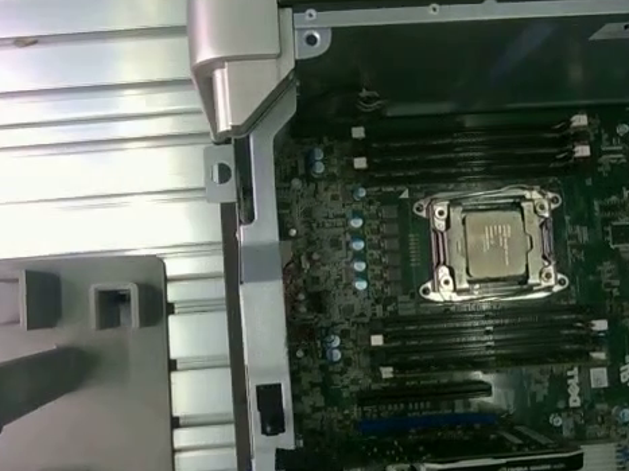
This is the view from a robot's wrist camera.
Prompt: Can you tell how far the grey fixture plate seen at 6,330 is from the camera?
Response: About 0.344 metres.

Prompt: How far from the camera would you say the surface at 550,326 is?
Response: About 0.368 metres.

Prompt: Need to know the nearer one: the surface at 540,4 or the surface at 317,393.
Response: The surface at 540,4.

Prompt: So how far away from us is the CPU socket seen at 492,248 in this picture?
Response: About 0.365 metres.

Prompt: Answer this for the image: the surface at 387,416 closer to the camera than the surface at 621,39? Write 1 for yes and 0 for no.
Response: 0

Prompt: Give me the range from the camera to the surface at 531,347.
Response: About 0.365 metres.

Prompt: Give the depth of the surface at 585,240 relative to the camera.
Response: About 0.379 metres.

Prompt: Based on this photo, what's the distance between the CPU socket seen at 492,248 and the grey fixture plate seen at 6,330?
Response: About 0.333 metres.

